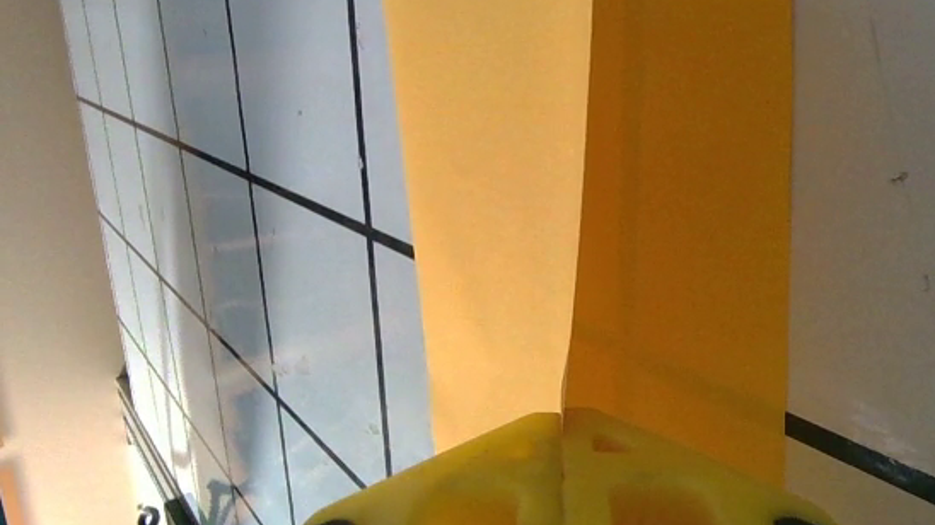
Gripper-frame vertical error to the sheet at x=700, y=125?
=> 3.6 centimetres up
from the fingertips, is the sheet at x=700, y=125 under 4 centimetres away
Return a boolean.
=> false
